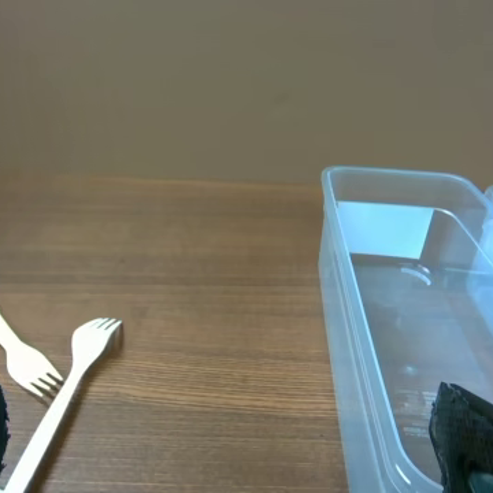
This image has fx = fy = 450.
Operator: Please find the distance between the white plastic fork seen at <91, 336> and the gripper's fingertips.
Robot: Approximately 25.9 centimeters.
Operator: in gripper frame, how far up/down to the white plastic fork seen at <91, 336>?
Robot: Down 13.4 centimeters.
